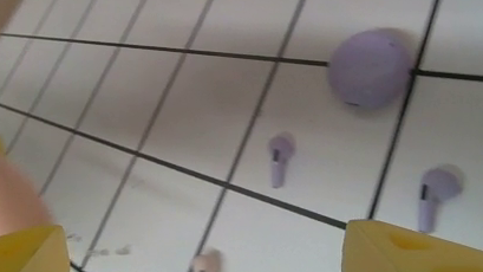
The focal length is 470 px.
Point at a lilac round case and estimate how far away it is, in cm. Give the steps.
Position in the image: (369, 66)
Edges: (362, 107), (377, 29)
Size in the image = √((377 - 362)² + (107 - 29)²) = 79 px
Actual size ≈ 5.0 cm
Distance = focal length · actual size / size in the image = 470 · 5.0 / 79 = 29.7 cm
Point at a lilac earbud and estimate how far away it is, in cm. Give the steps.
Position in the image: (439, 185)
Edges: (418, 217), (450, 171)
Size in the image = √((450 - 418)² + (217 - 171)²) = 56 px
Actual size ≈ 2.8 cm
Distance = focal length · actual size / size in the image = 470 · 2.8 / 56 = 23.5 cm
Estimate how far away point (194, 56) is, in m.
0.410
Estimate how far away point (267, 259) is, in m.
0.276
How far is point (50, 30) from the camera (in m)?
0.608
